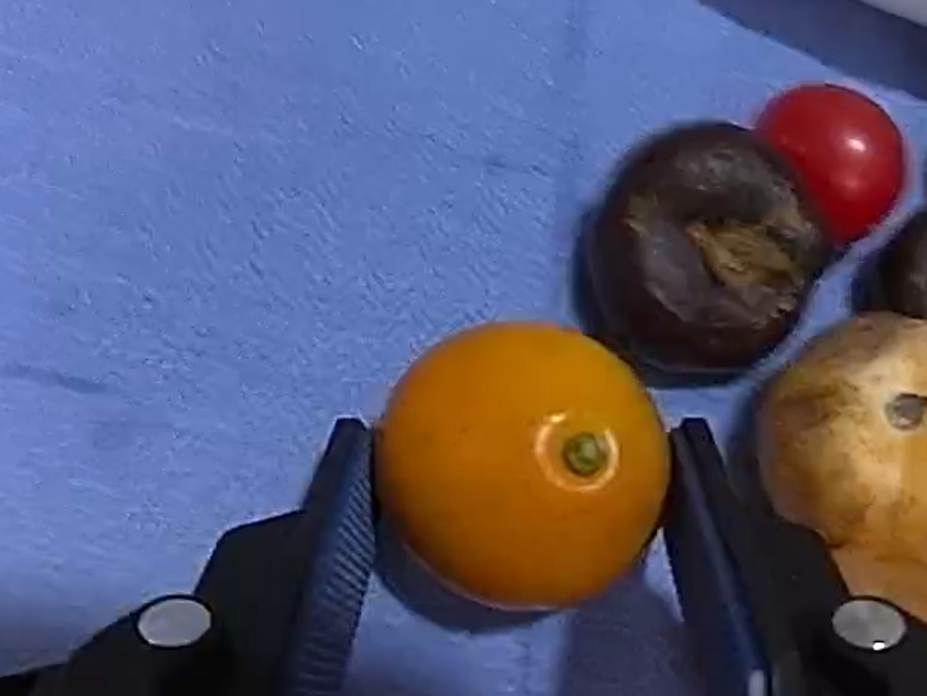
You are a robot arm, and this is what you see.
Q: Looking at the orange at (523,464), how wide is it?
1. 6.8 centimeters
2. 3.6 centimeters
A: 2
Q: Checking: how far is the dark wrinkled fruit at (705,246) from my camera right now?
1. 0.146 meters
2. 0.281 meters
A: 1
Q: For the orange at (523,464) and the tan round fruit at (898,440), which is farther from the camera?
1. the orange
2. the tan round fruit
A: 2
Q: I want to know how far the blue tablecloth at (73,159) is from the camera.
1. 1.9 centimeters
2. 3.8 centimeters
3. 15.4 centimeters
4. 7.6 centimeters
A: 3
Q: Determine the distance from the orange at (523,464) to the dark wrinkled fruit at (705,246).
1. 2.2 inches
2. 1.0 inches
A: 1
